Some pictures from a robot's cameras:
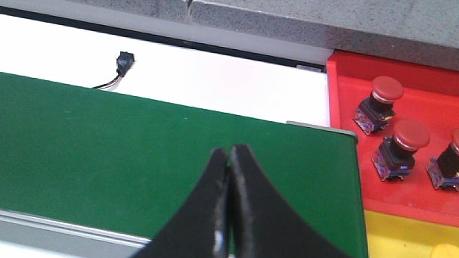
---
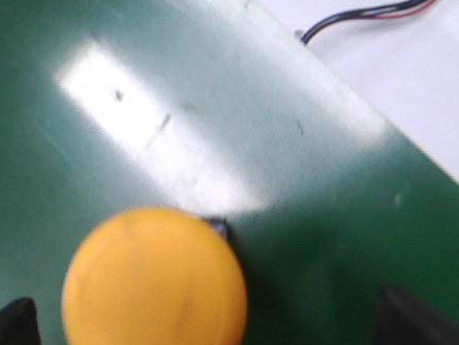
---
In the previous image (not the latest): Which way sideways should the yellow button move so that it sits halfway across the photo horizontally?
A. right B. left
B. left
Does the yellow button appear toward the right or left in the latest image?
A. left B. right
A. left
